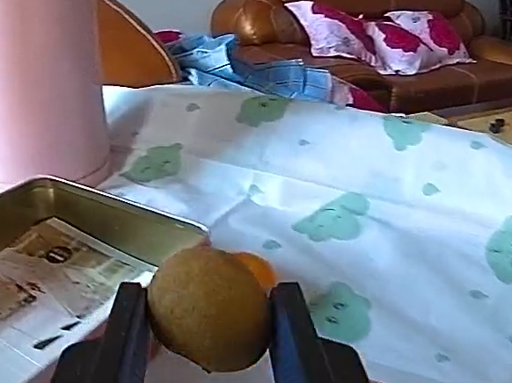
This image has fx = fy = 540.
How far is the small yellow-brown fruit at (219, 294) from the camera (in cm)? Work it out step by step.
Actual size ≈ 2.3 cm
Endpoints: (185, 357), (238, 261)
Apparent size = sqrt((238 - 185)^2 + (357 - 261)^2) = 110 px
Distance from the camera = focal length * actual size / apparent size = 540 * 2.3 / 110 = 11.3 cm
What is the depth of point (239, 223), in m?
0.412
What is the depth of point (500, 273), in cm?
34.2
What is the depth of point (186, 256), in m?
0.117
